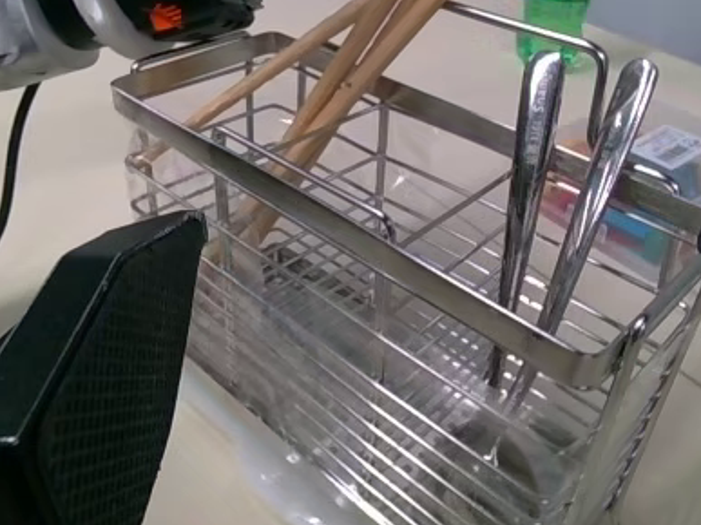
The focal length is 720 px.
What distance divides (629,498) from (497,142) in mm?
164

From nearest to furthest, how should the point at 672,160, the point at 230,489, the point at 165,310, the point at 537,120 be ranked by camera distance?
the point at 165,310, the point at 537,120, the point at 230,489, the point at 672,160

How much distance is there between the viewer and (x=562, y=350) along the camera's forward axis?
6.42 inches

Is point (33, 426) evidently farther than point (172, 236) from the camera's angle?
No

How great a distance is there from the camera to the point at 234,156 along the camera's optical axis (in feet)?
0.688

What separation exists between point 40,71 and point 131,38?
0.047 m

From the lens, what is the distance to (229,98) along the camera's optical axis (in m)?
0.269

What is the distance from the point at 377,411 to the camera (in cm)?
22.2

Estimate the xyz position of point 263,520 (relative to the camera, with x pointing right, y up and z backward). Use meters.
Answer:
(-0.033, -0.098, -0.283)

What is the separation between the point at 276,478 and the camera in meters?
0.290

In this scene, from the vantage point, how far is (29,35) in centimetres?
24.5

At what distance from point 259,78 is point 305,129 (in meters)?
0.025

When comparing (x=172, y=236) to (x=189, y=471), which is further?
(x=189, y=471)

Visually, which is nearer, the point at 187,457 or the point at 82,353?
the point at 82,353

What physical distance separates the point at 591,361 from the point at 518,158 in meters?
0.077

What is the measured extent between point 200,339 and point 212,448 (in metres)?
0.050

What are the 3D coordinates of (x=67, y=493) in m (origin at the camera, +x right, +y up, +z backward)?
(-0.024, -0.020, -0.064)

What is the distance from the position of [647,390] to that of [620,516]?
0.103 meters

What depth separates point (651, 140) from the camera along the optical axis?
1.499 ft

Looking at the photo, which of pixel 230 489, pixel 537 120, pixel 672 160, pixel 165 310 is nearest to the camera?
pixel 165 310

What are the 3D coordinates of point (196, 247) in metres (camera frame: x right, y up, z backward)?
(-0.021, 0.002, -0.100)

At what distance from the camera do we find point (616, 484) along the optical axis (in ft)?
0.869

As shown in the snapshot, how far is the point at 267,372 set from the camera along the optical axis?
0.870 feet
